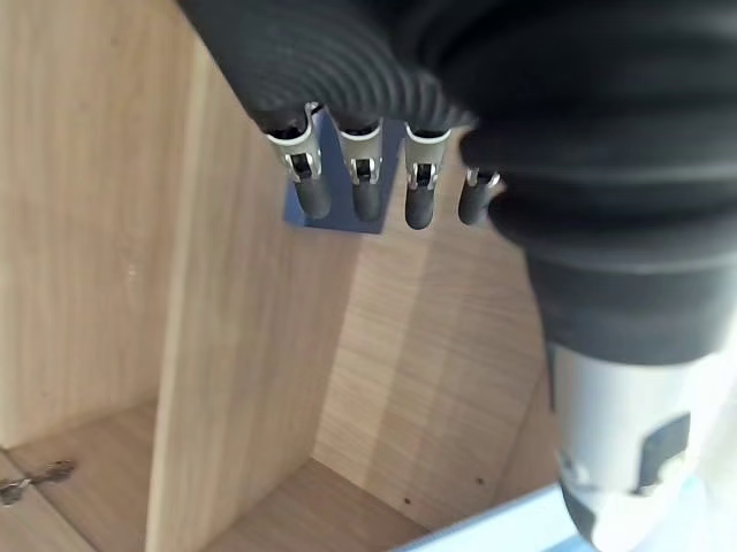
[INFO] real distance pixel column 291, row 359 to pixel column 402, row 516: 30 centimeters
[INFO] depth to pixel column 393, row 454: 53 centimeters
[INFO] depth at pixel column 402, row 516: 53 centimeters
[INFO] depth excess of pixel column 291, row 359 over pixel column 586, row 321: 37 centimeters
